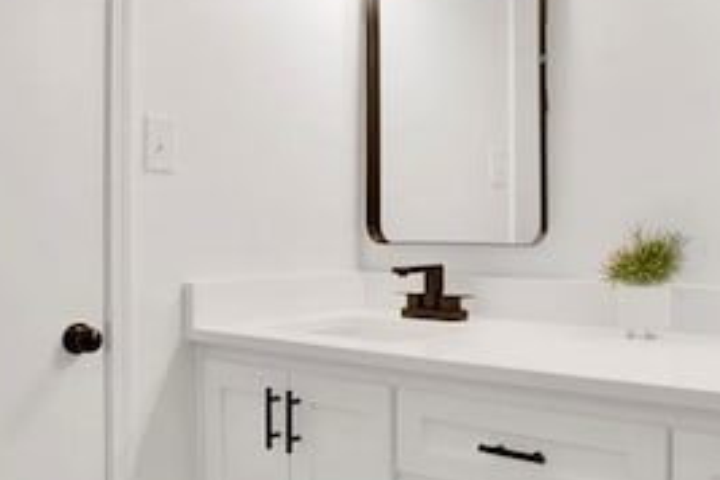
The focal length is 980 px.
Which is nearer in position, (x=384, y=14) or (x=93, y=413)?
(x=93, y=413)

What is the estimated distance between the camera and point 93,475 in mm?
2128

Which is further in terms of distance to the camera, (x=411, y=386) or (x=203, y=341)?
(x=203, y=341)

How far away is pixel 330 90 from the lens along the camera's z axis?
260 centimetres

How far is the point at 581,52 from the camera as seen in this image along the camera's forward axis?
88.5 inches

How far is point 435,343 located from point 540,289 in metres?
0.36

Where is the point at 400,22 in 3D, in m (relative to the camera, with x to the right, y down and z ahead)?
(0.11, -0.58, 2.60)

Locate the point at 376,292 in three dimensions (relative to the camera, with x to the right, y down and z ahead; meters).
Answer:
(0.05, 0.14, 2.62)

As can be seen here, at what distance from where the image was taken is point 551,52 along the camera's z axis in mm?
2302

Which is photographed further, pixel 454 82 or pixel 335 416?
pixel 454 82

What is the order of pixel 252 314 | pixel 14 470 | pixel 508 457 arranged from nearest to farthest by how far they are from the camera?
pixel 508 457, pixel 14 470, pixel 252 314

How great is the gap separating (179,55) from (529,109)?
824mm

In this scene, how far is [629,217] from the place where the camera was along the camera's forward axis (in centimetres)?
217

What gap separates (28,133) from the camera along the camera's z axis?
2.01 meters

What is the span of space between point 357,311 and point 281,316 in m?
0.22

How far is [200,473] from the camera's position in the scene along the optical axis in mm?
2283

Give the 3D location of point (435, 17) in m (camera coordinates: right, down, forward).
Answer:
(0.20, -0.58, 2.52)

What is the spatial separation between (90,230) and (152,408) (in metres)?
0.42

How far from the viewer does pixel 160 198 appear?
222 centimetres

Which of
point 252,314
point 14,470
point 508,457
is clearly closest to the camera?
point 508,457

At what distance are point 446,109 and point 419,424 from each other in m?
0.97

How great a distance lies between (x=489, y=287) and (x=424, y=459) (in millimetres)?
704

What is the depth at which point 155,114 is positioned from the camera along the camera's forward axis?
220 centimetres
